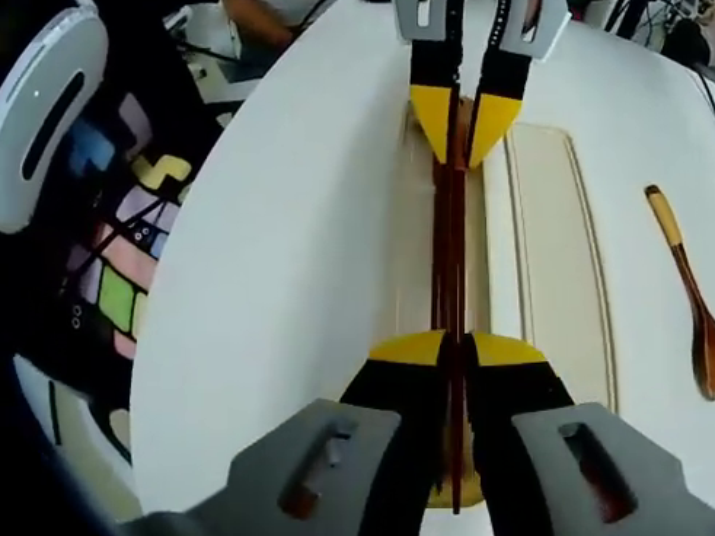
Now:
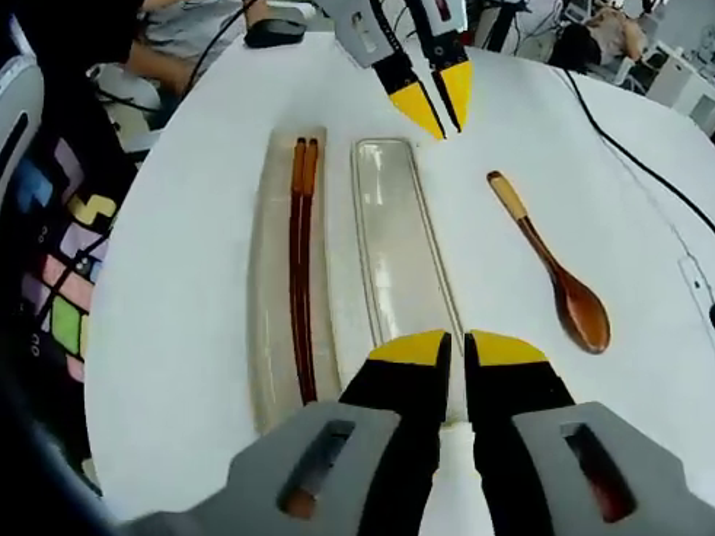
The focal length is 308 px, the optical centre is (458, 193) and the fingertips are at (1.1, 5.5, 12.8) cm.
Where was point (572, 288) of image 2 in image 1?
[711, 331]
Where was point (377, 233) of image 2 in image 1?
[537, 237]
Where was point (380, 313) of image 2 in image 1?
[535, 329]
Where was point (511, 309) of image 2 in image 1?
[656, 344]
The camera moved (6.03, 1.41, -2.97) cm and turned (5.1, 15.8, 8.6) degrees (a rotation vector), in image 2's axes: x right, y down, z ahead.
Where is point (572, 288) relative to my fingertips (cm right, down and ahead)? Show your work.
Match in image 1: (711, 331)
Lens distortion: too large to triangulate
Depth by eye ≈ 21.4 cm
Right of the camera ≈ 8.6 cm
Down from the camera ≈ 7.2 cm
From the fingertips = (right, down, depth) - fingertips = (8.6, 7.2, 21.4) - (1.1, 5.5, 12.8) = (7.5, 1.7, 8.6) cm
Between the fingers? no
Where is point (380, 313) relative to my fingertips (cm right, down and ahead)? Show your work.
Match in image 1: (535, 329)
Lens distortion: too large to triangulate
Depth by eye ≈ 17.5 cm
Right of the camera ≈ -4.8 cm
Down from the camera ≈ 7.4 cm
From the fingertips = (right, down, depth) - fingertips = (-4.8, 7.4, 17.5) - (1.1, 5.5, 12.8) = (-5.9, 1.9, 4.7) cm
Between the fingers? no
